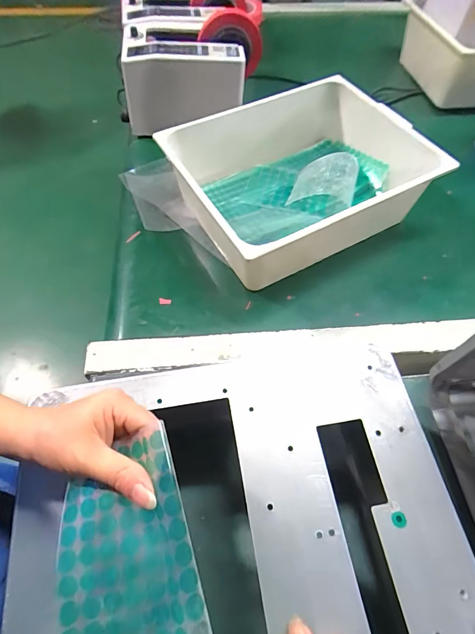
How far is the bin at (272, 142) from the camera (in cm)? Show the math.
Endpoints: (198, 222), (409, 122)
Physical size: about 37.3 cm
Apparent size = sqrt((409 - 198)^2 + (222 - 122)^2) = 233 px
Focal length: about 370 px
Depth = focal length * physical size / apparent size = 370 * 37.3 / 233 = 59.2 cm
